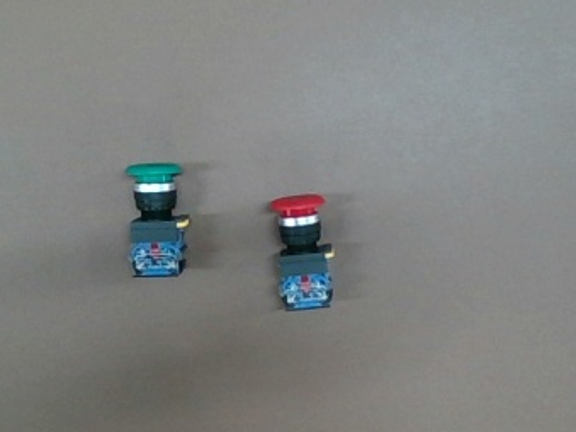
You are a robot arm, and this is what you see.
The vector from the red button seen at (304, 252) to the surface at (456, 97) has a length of 6.0 inches.
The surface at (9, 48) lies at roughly 19.0 inches from the camera.
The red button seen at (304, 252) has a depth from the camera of 18.0 inches.
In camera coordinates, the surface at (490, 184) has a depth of 18.5 inches.
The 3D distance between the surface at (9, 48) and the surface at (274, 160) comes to 8.0 inches.
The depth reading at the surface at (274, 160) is 18.8 inches.
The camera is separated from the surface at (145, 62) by 18.8 inches.
